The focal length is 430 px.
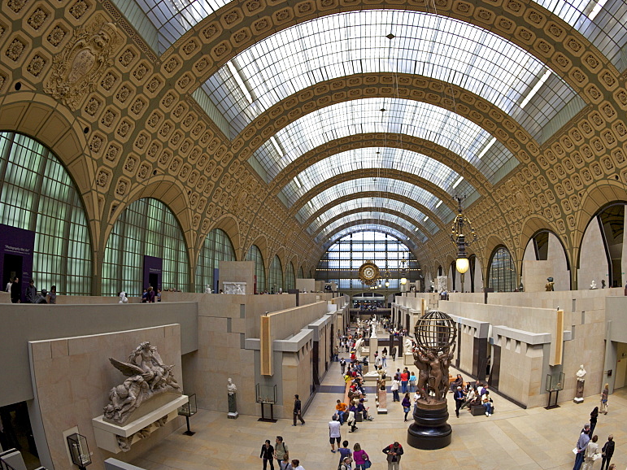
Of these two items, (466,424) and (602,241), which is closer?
(466,424)

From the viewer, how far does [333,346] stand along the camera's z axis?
1278 inches

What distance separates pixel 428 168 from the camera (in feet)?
154

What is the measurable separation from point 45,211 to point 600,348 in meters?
23.7

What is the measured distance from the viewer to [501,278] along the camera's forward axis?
148 ft

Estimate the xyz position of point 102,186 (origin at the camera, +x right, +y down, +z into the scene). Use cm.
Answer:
(-966, -220, 2015)

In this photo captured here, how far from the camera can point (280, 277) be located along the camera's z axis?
186 feet

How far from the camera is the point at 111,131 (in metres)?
19.5

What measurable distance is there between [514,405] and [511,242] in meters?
24.1

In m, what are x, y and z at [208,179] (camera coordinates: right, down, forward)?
(-6.91, -3.67, 28.83)

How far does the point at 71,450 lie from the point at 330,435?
6.67 meters

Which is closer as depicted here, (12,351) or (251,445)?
(12,351)

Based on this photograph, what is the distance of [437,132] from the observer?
3805cm

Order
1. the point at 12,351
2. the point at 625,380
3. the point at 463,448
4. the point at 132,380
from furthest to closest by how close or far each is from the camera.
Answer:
the point at 625,380 → the point at 463,448 → the point at 132,380 → the point at 12,351

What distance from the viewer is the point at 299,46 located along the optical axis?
26.8m

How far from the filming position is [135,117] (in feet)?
66.9

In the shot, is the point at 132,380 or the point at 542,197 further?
the point at 542,197

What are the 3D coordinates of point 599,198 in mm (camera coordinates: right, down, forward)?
(17981, -2266, 25924)

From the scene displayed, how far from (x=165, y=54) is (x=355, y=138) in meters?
23.5

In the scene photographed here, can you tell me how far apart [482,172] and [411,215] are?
30447mm

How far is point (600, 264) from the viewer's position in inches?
1069

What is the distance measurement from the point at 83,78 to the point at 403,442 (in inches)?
683

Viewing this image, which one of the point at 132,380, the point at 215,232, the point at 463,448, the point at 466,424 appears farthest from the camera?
the point at 215,232
